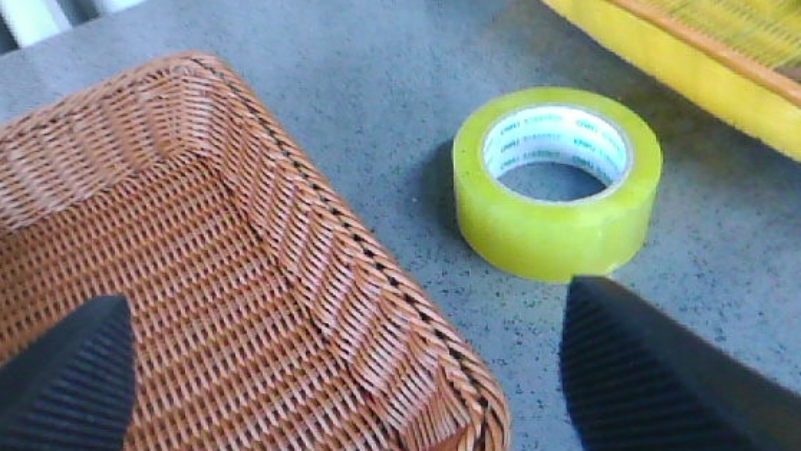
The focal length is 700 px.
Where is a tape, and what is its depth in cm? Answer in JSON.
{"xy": [534, 239], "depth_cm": 36.7}
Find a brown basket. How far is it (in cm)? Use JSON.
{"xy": [312, 394], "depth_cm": 34.0}
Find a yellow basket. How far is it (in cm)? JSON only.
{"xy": [729, 20], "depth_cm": 50.1}
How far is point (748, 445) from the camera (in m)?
0.07
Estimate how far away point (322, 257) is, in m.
0.36
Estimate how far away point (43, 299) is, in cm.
40.6
